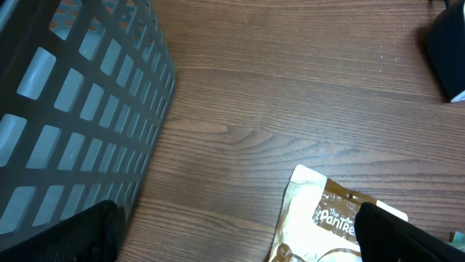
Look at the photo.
1. Is the pixel column number of the grey lattice basket at column 88, row 71 lower than that of the image's centre column?
Yes
2. Would the brown snack pouch at column 315, row 230 be in the half of this photo touching the neighbouring image if the neighbour went on the left?
No
